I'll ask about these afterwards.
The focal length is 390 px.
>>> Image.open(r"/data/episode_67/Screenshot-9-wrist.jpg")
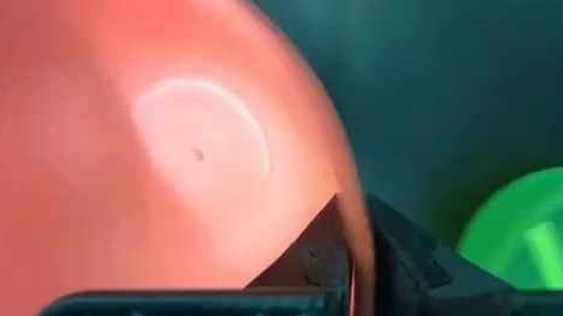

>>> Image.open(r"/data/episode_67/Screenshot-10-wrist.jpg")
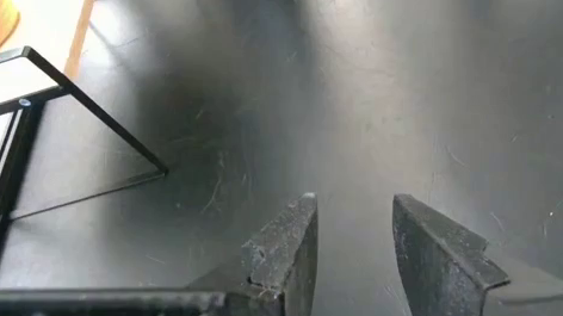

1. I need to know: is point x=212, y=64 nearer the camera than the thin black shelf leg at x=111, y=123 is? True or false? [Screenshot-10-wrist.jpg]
False
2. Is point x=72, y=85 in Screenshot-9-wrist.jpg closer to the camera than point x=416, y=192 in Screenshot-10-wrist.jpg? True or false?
True
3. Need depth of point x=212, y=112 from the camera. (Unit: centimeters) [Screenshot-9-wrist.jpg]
13.7 centimetres
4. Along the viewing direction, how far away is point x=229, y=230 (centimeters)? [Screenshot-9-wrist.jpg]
14.4 centimetres
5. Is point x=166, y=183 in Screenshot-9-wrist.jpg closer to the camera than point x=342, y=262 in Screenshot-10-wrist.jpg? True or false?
True
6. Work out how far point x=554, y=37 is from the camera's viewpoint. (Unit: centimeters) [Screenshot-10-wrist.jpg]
35.7 centimetres
